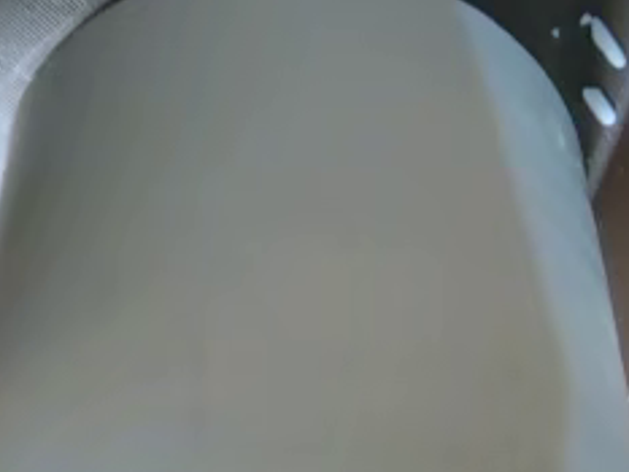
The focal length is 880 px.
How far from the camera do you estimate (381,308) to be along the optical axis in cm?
6.4

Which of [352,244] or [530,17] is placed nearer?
[352,244]

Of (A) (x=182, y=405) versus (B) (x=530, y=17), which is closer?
(A) (x=182, y=405)

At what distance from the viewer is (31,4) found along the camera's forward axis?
0.323 feet

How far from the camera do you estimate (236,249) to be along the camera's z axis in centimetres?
6.6

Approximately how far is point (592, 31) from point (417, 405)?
58mm

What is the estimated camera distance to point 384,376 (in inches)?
2.40

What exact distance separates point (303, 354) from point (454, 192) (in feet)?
0.068

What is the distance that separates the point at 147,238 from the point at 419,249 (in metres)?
0.021

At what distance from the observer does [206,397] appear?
60mm

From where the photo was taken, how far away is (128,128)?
0.076m

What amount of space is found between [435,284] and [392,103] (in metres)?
0.018

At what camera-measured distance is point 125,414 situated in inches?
2.39

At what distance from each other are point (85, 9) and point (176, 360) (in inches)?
2.06

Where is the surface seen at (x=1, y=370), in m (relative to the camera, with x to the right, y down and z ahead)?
(-0.026, 0.011, 0.071)

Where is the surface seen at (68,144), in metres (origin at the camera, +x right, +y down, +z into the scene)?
(-0.022, -0.008, 0.079)

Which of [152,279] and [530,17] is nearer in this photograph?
[152,279]

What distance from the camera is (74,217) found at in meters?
0.074

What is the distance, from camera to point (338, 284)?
0.211 feet

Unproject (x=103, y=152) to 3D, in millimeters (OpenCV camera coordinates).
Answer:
(-18, -7, 76)
